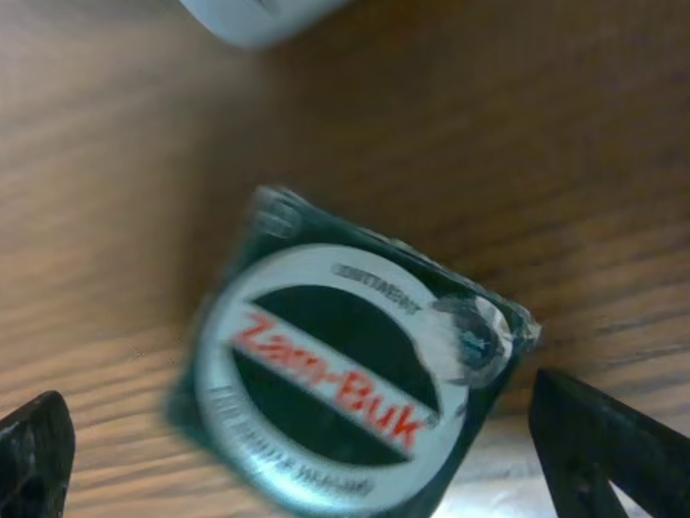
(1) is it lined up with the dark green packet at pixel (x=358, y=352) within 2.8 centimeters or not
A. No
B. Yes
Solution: B.
